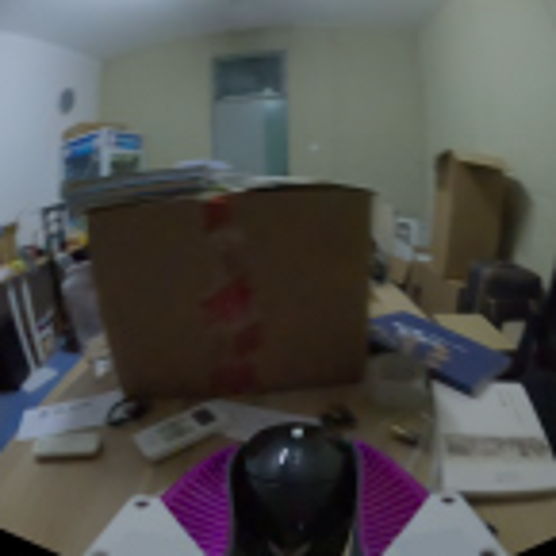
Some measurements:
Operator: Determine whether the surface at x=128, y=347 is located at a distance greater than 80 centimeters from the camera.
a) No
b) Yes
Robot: a) No
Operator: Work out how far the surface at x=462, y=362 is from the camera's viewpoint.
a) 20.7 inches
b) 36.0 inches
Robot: a) 20.7 inches
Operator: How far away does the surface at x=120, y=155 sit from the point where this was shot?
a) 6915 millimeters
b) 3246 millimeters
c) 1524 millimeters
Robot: b) 3246 millimeters
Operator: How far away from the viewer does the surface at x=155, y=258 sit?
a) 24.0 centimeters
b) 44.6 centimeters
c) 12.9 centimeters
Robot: b) 44.6 centimeters
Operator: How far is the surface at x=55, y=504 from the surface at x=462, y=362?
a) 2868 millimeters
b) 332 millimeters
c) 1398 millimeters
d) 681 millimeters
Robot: d) 681 millimeters
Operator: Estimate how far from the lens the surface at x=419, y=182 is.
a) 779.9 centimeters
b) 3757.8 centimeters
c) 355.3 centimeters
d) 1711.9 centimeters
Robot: c) 355.3 centimeters
